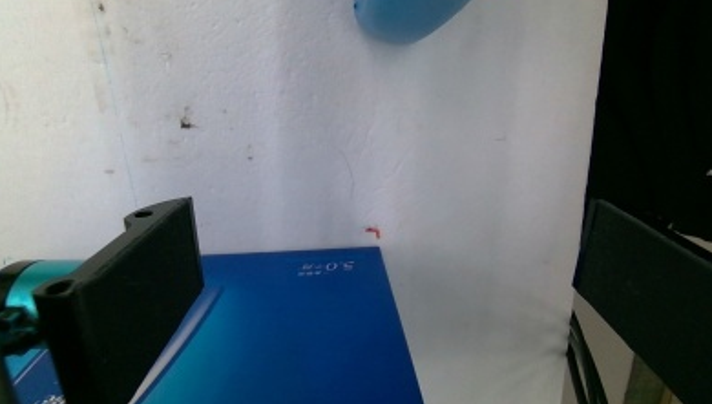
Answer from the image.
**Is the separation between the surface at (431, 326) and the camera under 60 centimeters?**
Yep

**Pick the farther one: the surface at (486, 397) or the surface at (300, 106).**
The surface at (486, 397)

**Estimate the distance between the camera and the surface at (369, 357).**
Approximately 15.8 centimeters

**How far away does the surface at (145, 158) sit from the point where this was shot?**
Approximately 24.2 centimeters

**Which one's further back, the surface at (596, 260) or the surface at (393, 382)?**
The surface at (393, 382)

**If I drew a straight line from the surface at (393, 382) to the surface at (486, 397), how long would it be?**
Approximately 20.4 centimeters

